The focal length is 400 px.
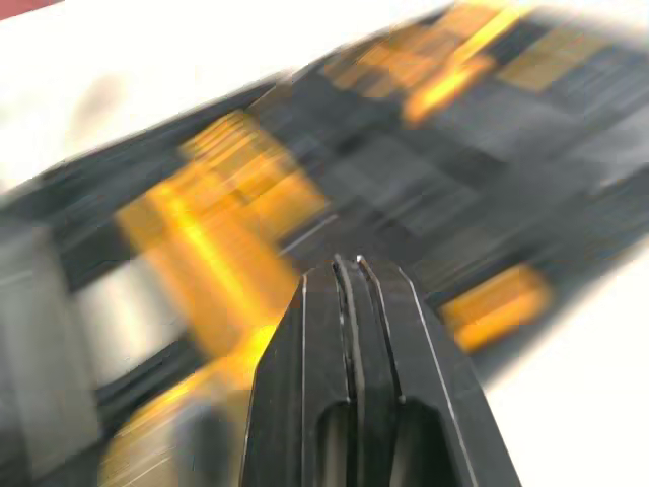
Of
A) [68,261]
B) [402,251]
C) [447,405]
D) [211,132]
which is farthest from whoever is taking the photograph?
[211,132]

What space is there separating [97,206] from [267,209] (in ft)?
0.331

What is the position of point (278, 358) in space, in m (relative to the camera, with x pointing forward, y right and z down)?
(0.063, -0.007, 0.019)

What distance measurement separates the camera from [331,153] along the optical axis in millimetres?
207

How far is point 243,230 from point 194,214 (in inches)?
1.29

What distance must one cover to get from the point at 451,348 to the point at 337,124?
0.177 meters

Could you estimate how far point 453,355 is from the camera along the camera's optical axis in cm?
6.4

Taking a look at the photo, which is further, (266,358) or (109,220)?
(109,220)

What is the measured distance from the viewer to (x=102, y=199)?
0.219m

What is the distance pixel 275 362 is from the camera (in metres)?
0.063

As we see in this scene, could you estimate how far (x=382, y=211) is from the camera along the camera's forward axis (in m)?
0.179

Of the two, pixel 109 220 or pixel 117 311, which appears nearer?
pixel 117 311

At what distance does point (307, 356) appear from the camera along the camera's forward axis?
0.061 meters

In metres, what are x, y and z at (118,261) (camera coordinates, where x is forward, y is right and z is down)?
(0.189, -0.098, 0.009)

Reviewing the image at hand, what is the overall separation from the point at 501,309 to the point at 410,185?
74mm

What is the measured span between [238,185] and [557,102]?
0.172 meters

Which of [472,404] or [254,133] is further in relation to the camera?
[254,133]

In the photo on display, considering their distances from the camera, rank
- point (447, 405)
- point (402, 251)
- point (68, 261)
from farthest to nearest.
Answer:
point (68, 261)
point (402, 251)
point (447, 405)

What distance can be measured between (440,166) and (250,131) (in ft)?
0.352

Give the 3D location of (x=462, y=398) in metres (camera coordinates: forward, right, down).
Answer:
(0.057, 0.020, 0.023)

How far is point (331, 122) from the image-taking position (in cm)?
22.3

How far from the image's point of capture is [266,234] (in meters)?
0.177

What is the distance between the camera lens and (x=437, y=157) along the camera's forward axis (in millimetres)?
197
